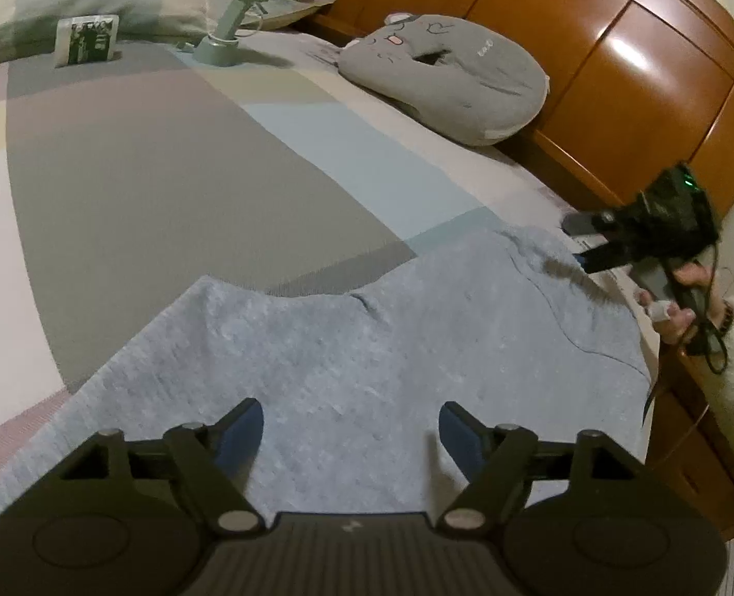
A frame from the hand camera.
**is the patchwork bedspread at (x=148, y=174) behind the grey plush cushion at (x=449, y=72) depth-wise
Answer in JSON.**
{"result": false}

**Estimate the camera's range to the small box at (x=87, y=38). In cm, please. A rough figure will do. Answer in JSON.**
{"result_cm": 29}

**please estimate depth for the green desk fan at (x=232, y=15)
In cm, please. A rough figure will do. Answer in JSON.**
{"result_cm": 41}

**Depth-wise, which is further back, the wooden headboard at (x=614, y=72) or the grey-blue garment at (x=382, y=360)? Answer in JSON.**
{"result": "wooden headboard"}

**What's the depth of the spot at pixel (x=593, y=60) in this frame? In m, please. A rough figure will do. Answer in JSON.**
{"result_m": 0.52}

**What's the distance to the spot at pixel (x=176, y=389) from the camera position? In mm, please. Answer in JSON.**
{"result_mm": 134}

